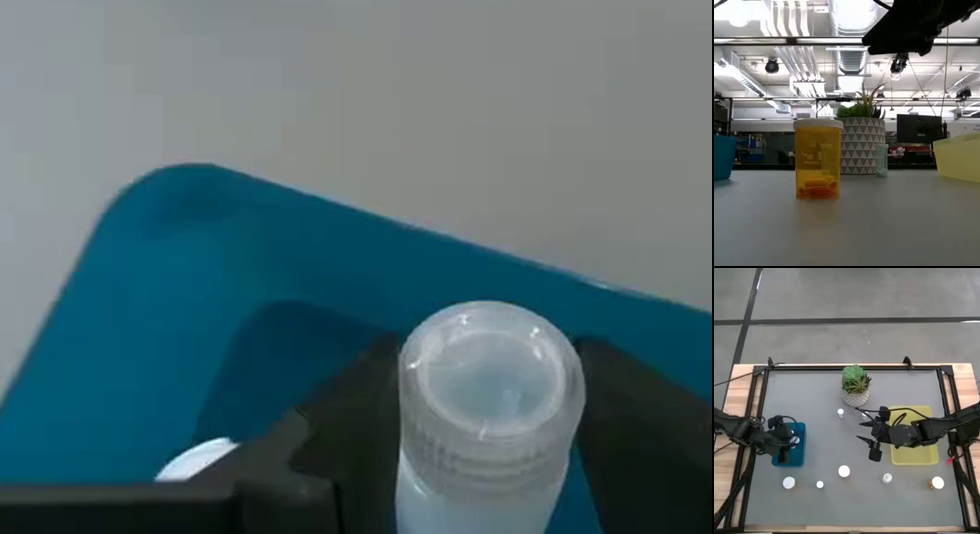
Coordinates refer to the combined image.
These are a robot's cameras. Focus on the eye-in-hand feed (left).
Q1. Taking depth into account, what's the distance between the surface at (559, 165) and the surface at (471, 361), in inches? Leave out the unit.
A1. 5.3

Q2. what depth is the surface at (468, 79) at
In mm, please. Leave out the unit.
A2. 226

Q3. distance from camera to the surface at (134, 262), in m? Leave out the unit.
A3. 0.143

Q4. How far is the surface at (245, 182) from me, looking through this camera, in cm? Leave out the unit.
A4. 14.3

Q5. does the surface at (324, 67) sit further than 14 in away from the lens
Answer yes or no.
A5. No.

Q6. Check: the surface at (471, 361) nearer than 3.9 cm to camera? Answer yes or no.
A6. No.

